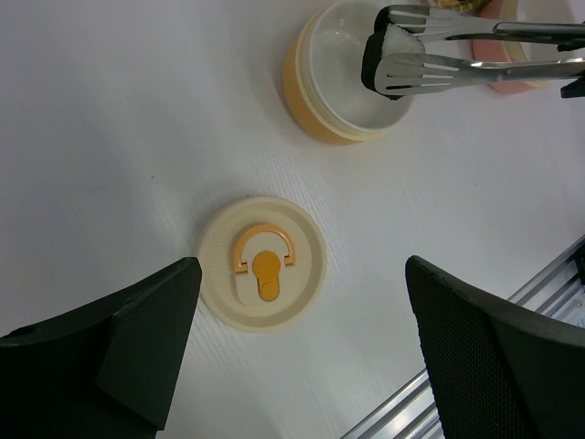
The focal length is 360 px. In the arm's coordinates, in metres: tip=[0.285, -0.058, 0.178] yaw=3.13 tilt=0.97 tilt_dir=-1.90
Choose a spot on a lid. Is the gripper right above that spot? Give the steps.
Lid: pixel (260, 251)
Going straight down, the gripper lands at: (226, 249)
Error right in the picture ≈ 0.029 m
Error up in the picture ≈ -0.002 m
Picture right, in the arm's axes = (cos(yaw), sin(yaw)) = (cos(3.13), sin(3.13)) = (-1.000, 0.012)
Picture up, in the arm's axes = (-sin(yaw), cos(yaw)) = (-0.012, -1.000)
Move = error right · picture right + error up · picture up = 0.029 · (-1.000, 0.012) + (-0.002) · (-0.012, -1.000) = (-0.029, 0.002) m
Target = tip + move = (0.285, -0.058) + (-0.029, 0.002) = (0.256, -0.056) m
Distance to move = √((-0.029)² + 0.002²) = 0.029 m
Lined up (within 0.02 m)? 0.029 ≥ 0.02, so no
